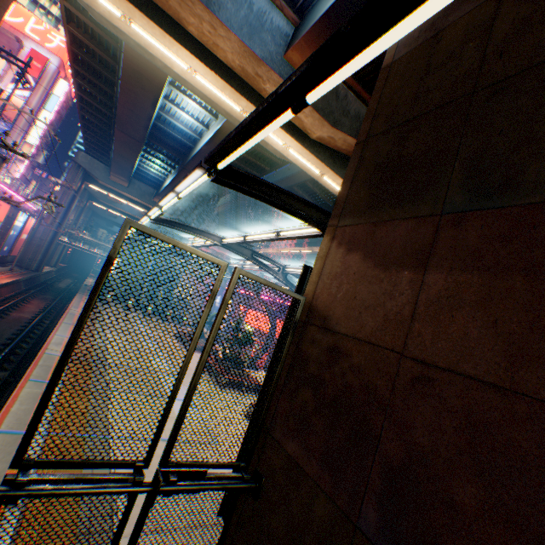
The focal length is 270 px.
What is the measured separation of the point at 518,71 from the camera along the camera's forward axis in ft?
8.97

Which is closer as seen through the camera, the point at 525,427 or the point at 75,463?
the point at 525,427

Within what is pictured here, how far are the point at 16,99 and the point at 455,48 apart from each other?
67254 millimetres

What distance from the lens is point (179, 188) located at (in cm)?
638

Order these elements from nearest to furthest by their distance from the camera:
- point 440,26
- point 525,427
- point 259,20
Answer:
1. point 525,427
2. point 440,26
3. point 259,20

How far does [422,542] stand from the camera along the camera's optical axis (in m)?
1.97

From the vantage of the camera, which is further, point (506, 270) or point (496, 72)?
point (496, 72)

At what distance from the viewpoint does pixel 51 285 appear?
33125 millimetres

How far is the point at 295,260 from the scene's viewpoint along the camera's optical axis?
205 feet

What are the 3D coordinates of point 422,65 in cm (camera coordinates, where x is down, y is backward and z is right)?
(-297, -390, 215)

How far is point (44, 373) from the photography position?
9.42 m

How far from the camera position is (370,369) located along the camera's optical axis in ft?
9.17

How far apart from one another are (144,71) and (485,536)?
18.8 m

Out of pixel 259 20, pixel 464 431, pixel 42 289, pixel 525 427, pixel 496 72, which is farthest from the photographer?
pixel 42 289

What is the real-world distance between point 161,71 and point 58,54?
56.4m

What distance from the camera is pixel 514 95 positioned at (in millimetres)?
2668

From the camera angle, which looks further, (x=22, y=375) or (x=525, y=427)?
(x=22, y=375)

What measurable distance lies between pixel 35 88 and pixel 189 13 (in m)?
59.3

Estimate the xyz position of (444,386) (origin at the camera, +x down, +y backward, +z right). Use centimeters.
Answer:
(93, -223, 141)

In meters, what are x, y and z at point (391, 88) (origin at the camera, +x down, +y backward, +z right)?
(-2.90, -4.28, 1.87)

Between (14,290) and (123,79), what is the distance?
20.2m

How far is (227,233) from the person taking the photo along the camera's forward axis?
138 feet

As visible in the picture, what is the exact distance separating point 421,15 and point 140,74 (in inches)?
679
